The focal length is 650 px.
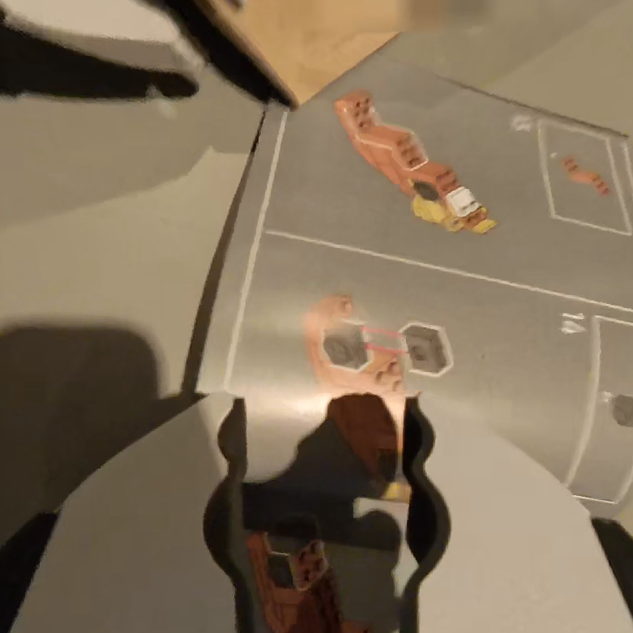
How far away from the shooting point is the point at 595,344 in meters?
0.18

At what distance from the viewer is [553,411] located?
17.4 centimetres

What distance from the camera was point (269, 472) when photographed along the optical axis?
167mm

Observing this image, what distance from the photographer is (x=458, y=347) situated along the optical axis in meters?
0.17

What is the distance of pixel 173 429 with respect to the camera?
111 millimetres

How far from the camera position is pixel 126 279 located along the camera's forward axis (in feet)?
0.66
